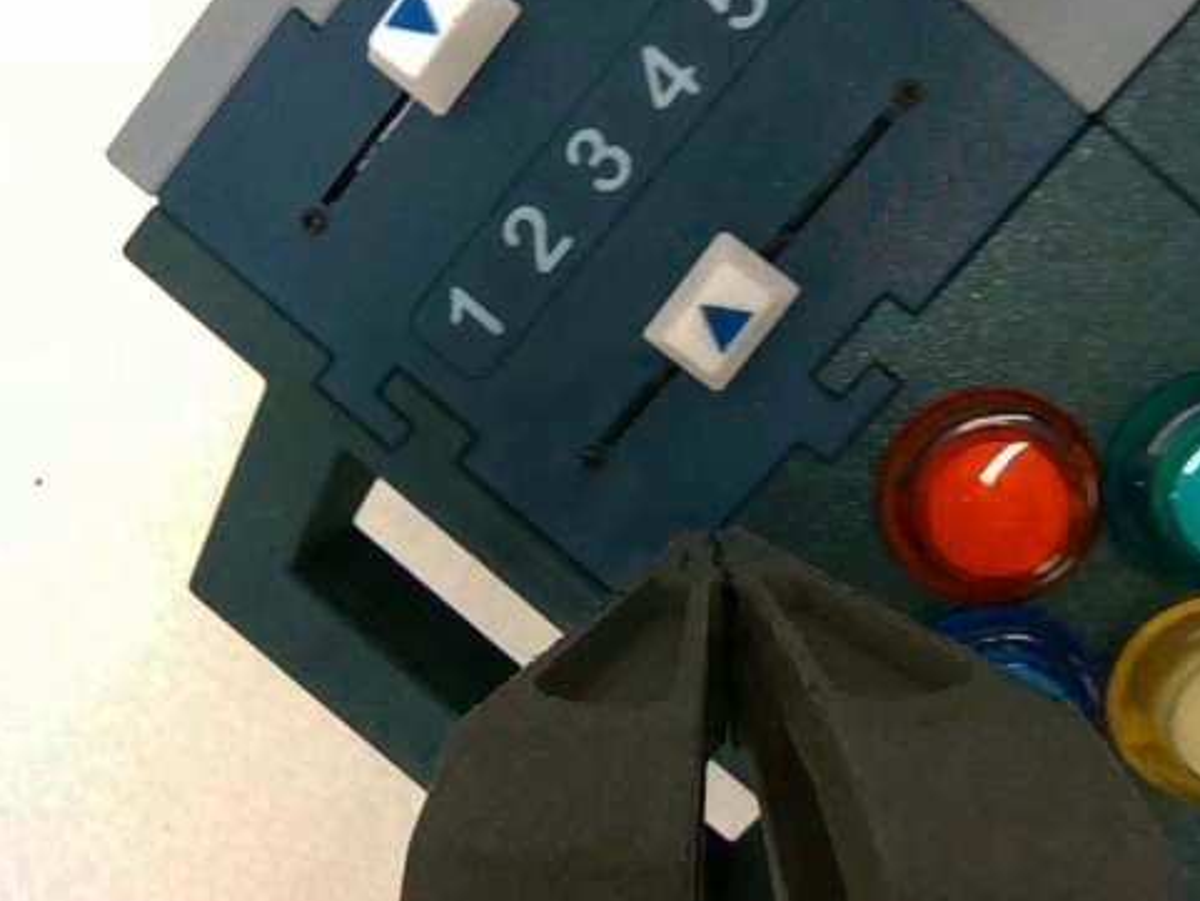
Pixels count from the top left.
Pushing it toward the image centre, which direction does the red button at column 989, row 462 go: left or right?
left
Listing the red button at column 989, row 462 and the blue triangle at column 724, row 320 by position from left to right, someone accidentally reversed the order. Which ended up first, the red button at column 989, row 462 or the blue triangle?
the red button
